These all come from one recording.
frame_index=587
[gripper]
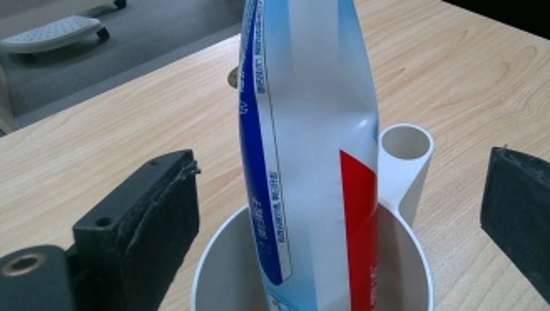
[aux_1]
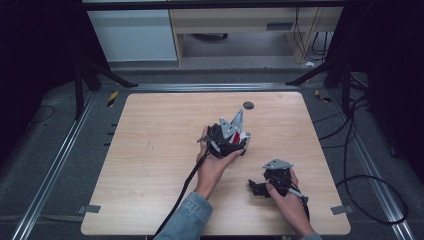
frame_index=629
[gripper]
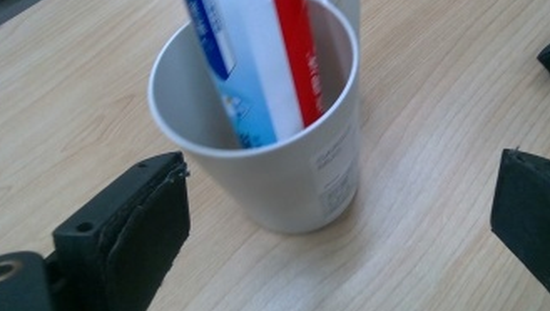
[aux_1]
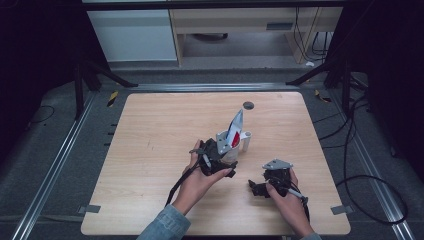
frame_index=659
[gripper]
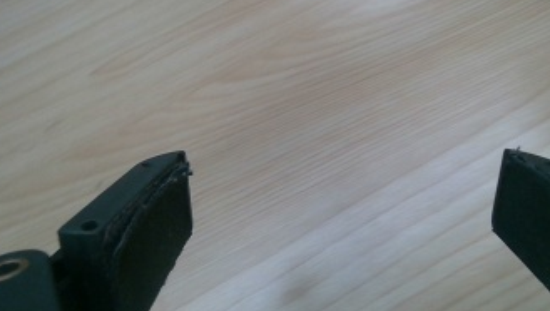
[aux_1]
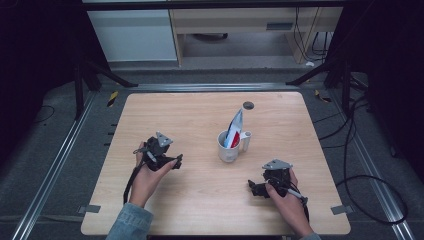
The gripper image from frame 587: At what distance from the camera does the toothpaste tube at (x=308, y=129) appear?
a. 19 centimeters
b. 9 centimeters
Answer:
b.
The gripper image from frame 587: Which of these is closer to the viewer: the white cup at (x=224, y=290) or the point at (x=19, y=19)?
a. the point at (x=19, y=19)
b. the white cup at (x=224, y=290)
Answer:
b.
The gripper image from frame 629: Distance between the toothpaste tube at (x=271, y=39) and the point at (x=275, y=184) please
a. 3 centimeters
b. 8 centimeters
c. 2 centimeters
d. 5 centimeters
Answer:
d.
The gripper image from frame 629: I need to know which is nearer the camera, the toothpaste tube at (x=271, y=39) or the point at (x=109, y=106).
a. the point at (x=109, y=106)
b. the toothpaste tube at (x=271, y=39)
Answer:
b.
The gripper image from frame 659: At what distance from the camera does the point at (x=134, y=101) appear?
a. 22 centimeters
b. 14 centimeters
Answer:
a.
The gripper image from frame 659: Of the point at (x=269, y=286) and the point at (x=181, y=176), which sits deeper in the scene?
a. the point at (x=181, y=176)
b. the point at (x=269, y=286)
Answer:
b.
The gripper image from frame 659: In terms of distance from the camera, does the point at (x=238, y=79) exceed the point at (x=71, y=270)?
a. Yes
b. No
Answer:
a.
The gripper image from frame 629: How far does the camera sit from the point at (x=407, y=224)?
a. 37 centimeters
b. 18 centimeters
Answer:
b.
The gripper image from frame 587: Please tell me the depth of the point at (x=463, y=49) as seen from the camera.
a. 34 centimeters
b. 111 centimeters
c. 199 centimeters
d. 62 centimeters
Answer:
a.
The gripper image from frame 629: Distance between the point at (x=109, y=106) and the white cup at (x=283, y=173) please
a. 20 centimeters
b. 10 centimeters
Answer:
a.
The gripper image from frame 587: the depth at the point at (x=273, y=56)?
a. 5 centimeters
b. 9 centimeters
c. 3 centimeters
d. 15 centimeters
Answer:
b.
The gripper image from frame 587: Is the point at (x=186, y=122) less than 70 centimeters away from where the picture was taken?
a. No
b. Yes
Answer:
b.
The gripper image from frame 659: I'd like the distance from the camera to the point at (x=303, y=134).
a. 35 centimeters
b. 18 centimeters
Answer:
b.
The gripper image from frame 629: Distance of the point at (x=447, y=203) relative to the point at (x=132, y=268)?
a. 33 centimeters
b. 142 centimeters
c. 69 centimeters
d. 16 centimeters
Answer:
d.
